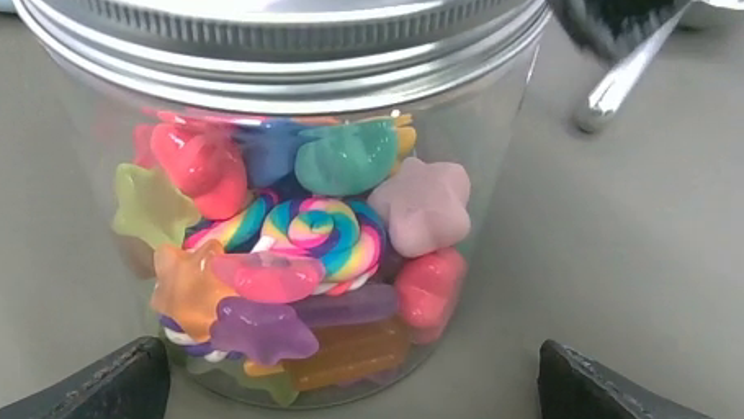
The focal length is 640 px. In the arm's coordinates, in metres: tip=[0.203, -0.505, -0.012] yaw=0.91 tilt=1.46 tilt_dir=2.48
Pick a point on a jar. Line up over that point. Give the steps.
Jar: at (296, 61)
Going straight down, the gripper lands at: (350, 356)
Error right in the picture ~ -0.009 m
Error up in the picture ~ -0.002 m
Picture right, in the arm's axes = (cos(yaw), sin(yaw)) = (cos(0.91), sin(0.91)) = (0.614, 0.790)
Picture up, in the arm's axes = (-sin(yaw), cos(yaw)) = (-0.790, 0.614)
Move = error right * picture right + error up * picture up = -0.009 * (0.614, 0.790) + (-0.002) * (-0.790, 0.614) = (-0.004, -0.008) m
Goal = tip + move = (0.203, -0.505) + (-0.004, -0.008) = (0.199, -0.513) m
Distance to move = sqrt((-0.004)**2 + (-0.008)**2) = 0.009 m
Already lined up (within 0.02 m)? 0.009 < 0.02, so yes
